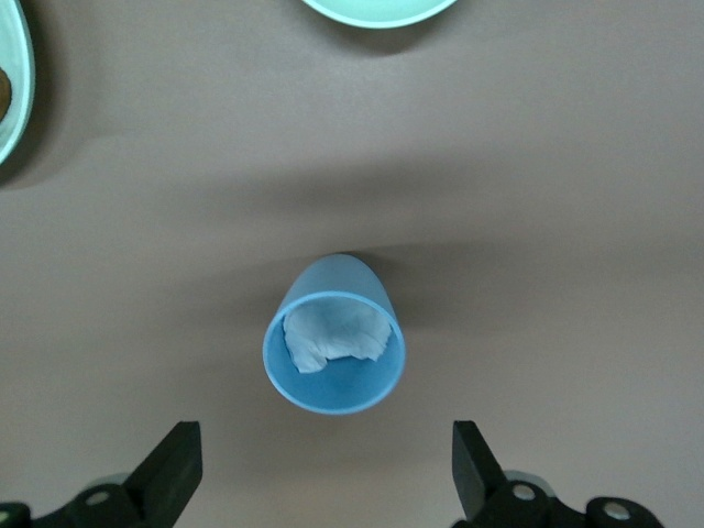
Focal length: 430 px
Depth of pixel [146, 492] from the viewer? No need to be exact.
11 cm.
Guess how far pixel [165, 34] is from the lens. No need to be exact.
27 cm.
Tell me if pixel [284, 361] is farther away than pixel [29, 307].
No.
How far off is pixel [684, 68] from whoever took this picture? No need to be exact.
28 cm.
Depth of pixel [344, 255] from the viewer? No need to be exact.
32 cm.
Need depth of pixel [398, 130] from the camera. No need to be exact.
30 cm.
